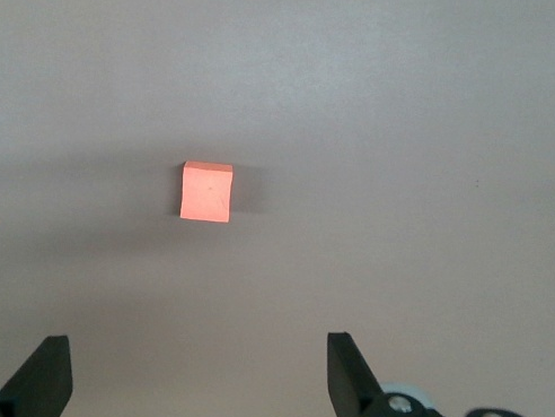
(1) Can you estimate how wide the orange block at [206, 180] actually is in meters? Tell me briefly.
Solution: Best guess: 0.055 metres.
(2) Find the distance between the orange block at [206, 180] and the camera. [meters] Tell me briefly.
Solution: Maybe 0.520 metres.
